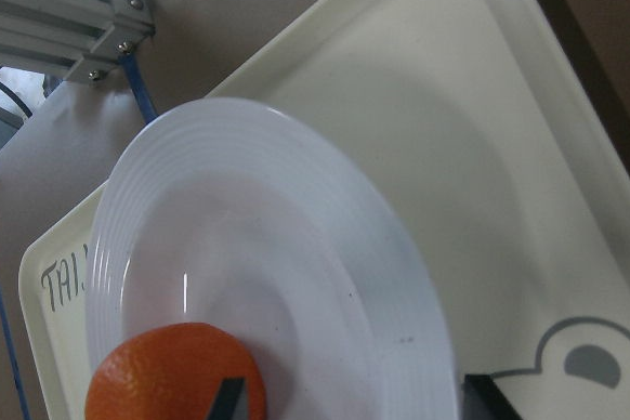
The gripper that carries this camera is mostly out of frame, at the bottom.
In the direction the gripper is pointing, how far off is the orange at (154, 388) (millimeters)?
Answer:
37 millimeters more.
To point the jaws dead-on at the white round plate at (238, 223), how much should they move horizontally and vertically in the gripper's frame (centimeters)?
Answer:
It's 4.9 centimeters to the left and 4.8 centimeters up.
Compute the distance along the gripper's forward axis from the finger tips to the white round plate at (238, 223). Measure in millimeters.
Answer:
84 millimeters ahead.
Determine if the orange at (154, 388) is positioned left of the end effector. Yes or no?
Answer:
yes
